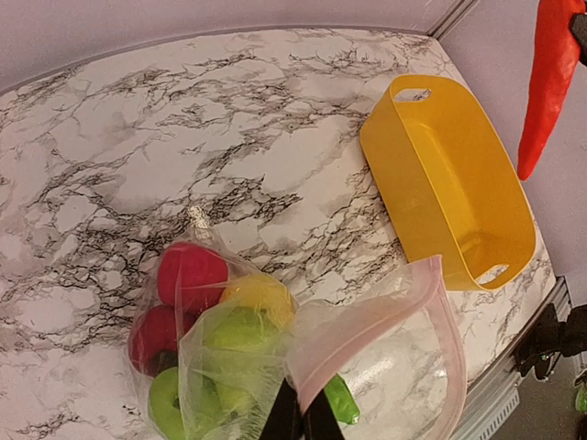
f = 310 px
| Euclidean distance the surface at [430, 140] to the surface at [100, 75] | 22.1 in |
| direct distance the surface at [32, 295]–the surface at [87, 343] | 3.6 in |
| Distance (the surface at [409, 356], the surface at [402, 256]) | 5.6 in |
